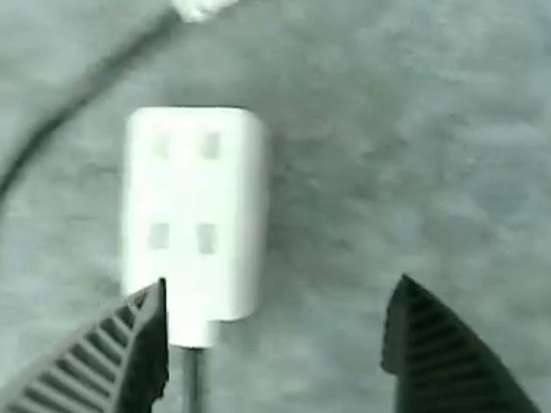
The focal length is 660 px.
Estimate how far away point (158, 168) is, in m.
0.156
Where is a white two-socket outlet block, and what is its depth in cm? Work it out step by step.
Position in the image: (196, 193)
Edges: (191, 346), (196, 109)
Apparent span = √((196 − 191)² + (346 − 109)²) = 237 px
Real span ≈ 5.5 cm
Depth = focal length × real span ÷ apparent span = 660 × 5.5 ÷ 237 = 15.3 cm
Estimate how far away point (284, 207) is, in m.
0.167
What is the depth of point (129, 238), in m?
0.158
